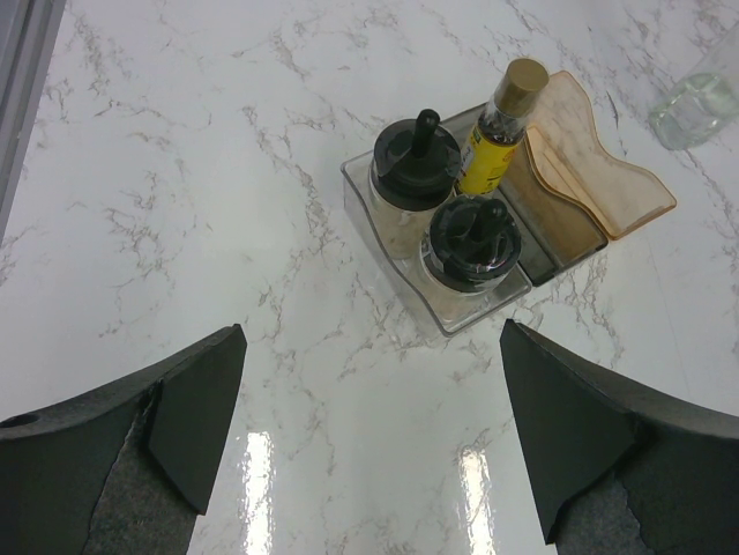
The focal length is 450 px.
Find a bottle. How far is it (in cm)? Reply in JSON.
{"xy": [499, 130], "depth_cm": 32.2}
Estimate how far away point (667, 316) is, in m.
0.414
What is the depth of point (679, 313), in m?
0.416
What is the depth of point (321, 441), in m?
0.347
